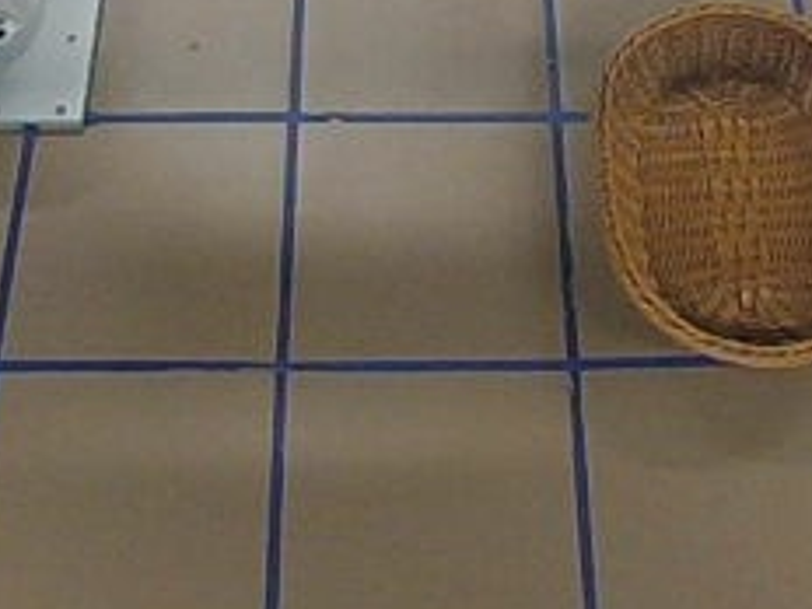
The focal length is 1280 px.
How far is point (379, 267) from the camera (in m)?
1.107
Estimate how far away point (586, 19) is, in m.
1.227
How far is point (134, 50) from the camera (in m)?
1.223
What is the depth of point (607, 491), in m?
1.009
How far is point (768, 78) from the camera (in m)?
1.173
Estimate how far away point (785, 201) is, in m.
1.115
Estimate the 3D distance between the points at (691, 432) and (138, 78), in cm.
59.3
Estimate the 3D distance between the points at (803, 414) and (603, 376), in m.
0.162
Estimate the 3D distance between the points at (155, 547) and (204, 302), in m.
0.206
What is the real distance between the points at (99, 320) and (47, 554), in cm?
19.6
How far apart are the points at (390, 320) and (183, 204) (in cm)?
21.5
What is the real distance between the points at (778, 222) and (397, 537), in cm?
41.9
